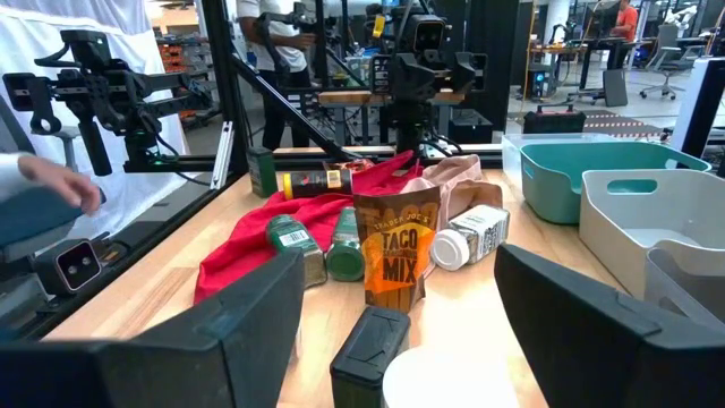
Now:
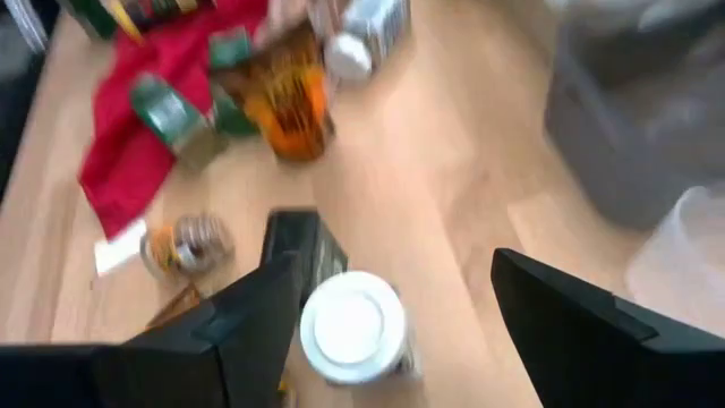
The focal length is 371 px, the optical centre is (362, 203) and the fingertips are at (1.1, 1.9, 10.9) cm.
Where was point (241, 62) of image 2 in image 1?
[380, 204]
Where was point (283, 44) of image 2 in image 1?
[416, 201]
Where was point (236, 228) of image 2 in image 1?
[309, 344]
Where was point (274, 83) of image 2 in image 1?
[396, 230]
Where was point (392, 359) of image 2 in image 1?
out of view
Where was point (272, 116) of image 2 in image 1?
[381, 257]
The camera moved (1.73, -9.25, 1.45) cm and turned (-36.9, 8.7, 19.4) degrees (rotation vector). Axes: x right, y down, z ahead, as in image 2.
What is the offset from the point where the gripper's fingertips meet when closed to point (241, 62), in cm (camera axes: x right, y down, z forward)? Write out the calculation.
In image 1: (380, 204)
Lens distortion: small
Corrected for the turn = (380, 204) rotated by (36.9, -8.7, -19.4) degrees = (270, -67)
Parallax in y = -67 - 62 = -129 px
Pixels from centre = -67 - 203 = -270 px
Depth = (focal length * move down - pixels from centre * move ahead) / parallax = (371 * (-9.25) - (-270) * 1.45) / (-129) = (-3431.75 - (-391.5)) / (-129) = -3040.25 / (-129) = 23.6 cm
Right of the camera = (x - centre x) * depth / focal length = (241 - 362) * 23.6 / 371 = -7.7 cm
Down from the camera = (y - centre y) * depth / focal length = (62 - 203) * 23.6 / 371 = -9.0 cm
Offset = (right, down, depth) - fingertips = (-7.7, -9.0, 23.6) - (1.1, 1.9, 10.9) = (-8.8, -10.9, 12.7) cm
Between the fingers? no
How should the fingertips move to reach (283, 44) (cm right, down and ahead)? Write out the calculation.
In image 1: (416, 201)
Lens distortion: small
Corrected for the turn = (416, 201) rotated by (36.9, -8.7, -19.4) degrees = (312, -86)
Parallax in y = -86 - 44 = -130 px
Pixels from centre = -86 - 203 = -289 px
Depth = (focal length * move down - pixels from centre * move ahead) / parallax = (371 * (-9.25) - (-289) * 1.45) / (-130) = (-3431.75 - (-419.05)) / (-130) = -3012.7 / (-130) = 23.2 cm
Right of the camera = (x - centre x) * depth / focal length = (283 - 362) * 23.2 / 371 = -4.9 cm
Down from the camera = (y - centre y) * depth / focal length = (44 - 203) * 23.2 / 371 = -9.9 cm
Offset = (right, down, depth) - fingertips = (-4.9, -9.9, 23.2) - (1.1, 1.9, 10.9) = (-6.0, -11.8, 12.3) cm
Between the fingers? no
